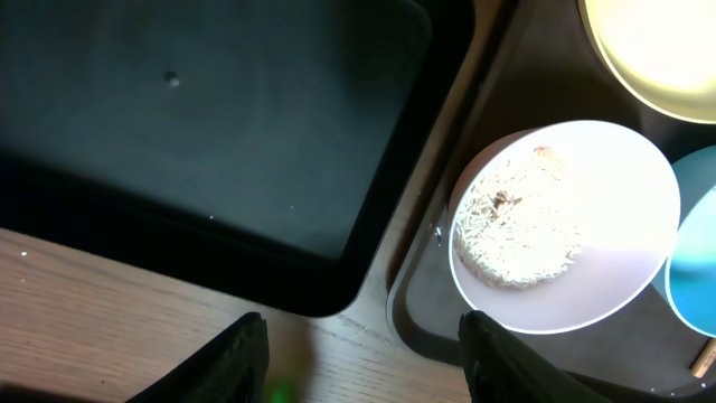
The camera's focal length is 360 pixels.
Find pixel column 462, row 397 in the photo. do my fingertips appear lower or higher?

Higher

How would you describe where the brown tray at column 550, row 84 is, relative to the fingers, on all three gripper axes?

0.110 m to the right, 0.042 m up and 0.145 m forward

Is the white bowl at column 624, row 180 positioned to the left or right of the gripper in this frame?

Right

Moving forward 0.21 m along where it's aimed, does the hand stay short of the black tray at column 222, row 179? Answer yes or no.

No

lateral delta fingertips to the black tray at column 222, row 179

0.083 m to the left

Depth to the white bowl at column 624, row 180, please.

Approximately 0.203 m

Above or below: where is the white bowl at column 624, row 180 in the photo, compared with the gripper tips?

Above

